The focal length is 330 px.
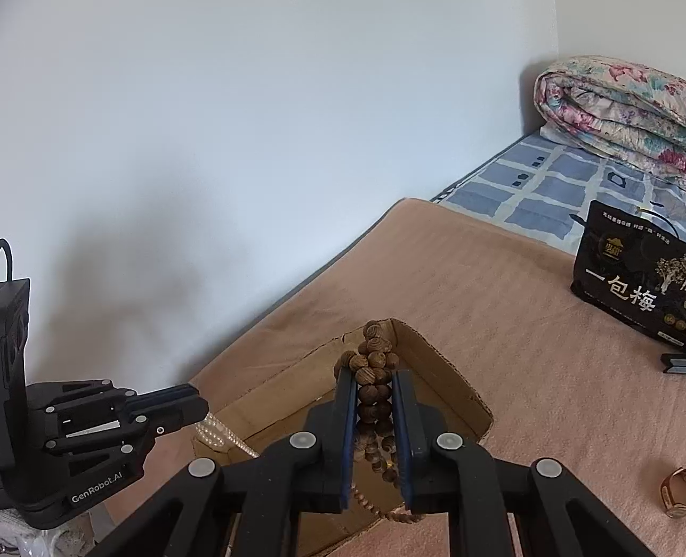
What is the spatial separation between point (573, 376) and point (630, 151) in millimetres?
840

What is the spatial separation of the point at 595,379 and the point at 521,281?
0.603 ft

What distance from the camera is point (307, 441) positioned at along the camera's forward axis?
74 mm

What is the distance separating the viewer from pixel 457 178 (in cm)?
72.7

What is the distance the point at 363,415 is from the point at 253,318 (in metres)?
0.415

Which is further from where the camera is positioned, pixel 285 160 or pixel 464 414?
pixel 285 160

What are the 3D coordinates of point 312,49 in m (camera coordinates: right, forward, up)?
(-0.048, 0.372, 0.316)

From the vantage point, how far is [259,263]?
46.8 centimetres

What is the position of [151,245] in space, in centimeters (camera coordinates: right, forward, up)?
(-23.3, 34.7, 4.1)

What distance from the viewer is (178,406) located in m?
0.176

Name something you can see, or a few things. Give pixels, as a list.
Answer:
- pale pearl strand (217, 431)
- watch (682, 492)

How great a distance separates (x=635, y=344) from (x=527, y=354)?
0.556ft

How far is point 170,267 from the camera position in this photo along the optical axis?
37.6 cm

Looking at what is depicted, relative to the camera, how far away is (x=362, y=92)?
0.460 metres

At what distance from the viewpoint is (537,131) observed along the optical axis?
920 mm

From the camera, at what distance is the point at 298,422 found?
0.342 metres

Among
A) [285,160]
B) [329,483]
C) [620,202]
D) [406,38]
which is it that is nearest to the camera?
[329,483]
